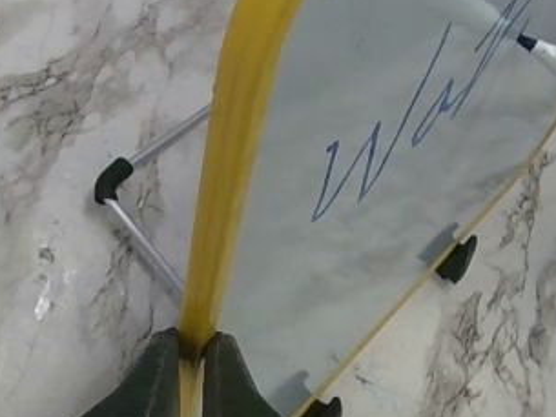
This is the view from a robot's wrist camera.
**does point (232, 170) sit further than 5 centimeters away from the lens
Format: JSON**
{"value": true}

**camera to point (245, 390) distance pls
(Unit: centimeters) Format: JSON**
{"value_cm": 10.7}

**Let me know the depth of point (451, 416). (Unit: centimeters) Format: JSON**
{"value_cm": 40.3}

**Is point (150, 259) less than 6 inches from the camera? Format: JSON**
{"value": false}

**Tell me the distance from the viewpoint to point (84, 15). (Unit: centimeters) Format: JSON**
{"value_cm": 39.2}

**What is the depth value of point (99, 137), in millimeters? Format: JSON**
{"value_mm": 366}

